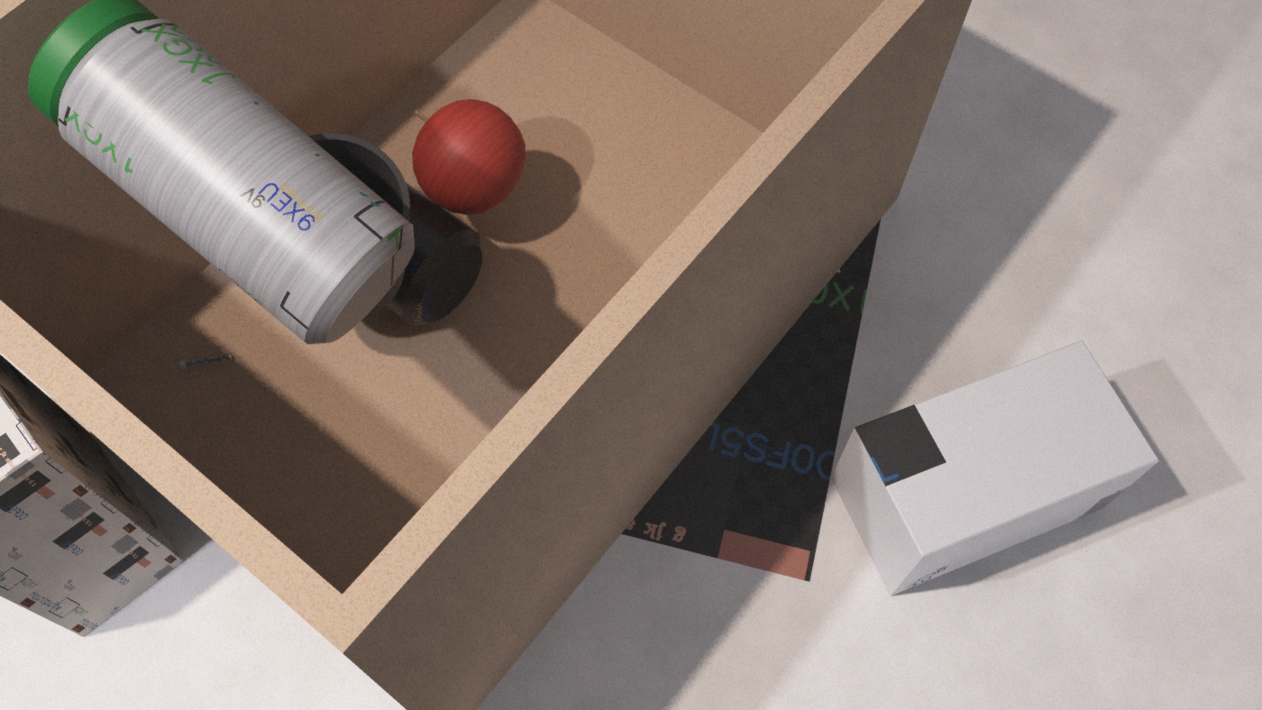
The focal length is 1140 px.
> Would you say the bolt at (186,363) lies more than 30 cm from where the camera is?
yes
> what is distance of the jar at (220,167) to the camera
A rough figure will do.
about 43 cm
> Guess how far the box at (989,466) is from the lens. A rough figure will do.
about 53 cm
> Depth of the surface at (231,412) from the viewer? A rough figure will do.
about 62 cm
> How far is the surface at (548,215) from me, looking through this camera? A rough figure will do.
about 68 cm
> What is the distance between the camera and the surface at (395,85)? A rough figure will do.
about 71 cm
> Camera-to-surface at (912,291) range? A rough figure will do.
about 66 cm
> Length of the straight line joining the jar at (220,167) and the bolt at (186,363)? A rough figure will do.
about 23 cm
